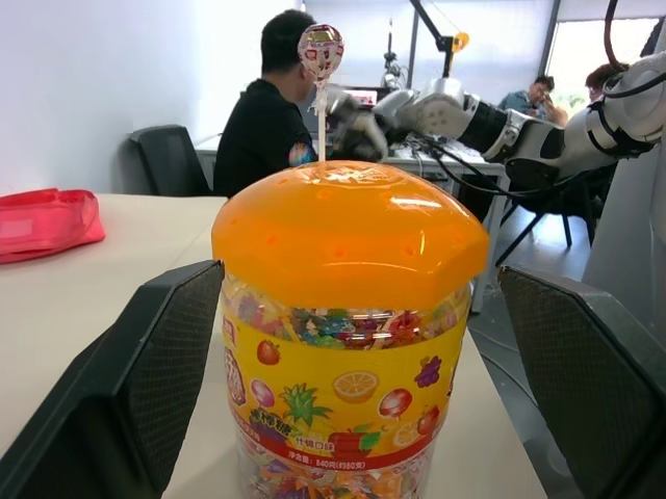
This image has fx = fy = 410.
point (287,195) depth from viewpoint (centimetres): 18
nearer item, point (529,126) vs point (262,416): point (262,416)
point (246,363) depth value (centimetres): 18
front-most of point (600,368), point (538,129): point (600,368)
